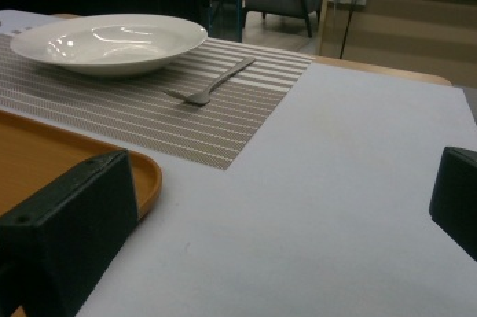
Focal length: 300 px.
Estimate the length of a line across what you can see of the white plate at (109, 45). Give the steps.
Physical size ~ 19.5 cm
Edge pixels: (10, 45), (200, 45)
Size in the image = 200 - 10 = 190 px
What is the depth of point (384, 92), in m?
0.347
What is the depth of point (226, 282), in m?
0.150
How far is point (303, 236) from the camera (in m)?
0.175
